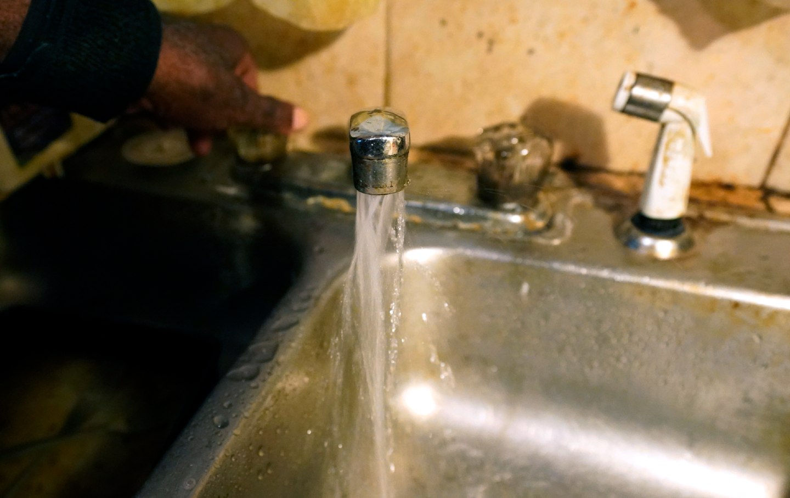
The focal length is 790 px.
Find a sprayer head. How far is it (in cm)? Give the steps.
Pixel: (664, 104)
Edge pixels: (619, 84), (709, 126)
Size in the image = √((709 − 619)² + (126 − 84)²) = 99 px
True size ≈ 6.0 cm
Distance from the camera = focal length × true size ÷ size in the image = 790 × 6.0 ÷ 99 = 47.9 cm
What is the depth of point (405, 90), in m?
0.605
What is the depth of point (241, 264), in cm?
58.2
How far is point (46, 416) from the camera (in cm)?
53.2
